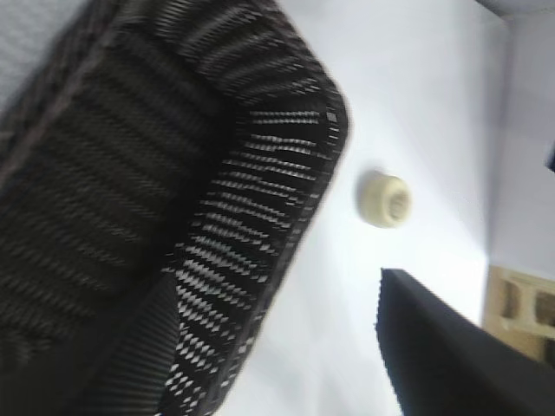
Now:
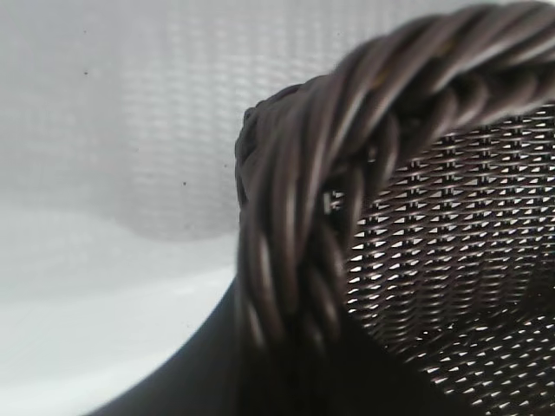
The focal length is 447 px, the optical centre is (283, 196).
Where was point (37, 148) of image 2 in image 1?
out of view
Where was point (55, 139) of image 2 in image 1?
out of view
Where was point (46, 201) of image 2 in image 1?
out of view
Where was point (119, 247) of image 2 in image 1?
out of view
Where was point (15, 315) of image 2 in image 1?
out of view
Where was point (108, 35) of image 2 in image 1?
out of view
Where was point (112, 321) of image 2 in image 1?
out of view
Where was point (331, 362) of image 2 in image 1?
on the gripper
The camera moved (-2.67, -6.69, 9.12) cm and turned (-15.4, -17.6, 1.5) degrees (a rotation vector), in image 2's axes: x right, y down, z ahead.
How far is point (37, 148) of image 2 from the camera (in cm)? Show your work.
In image 1: out of view, so can't triangulate
Depth by eye ≈ 20.7 cm
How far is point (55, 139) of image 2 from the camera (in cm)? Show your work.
In image 1: out of view, so can't triangulate
Depth by eye ≈ 20.9 cm
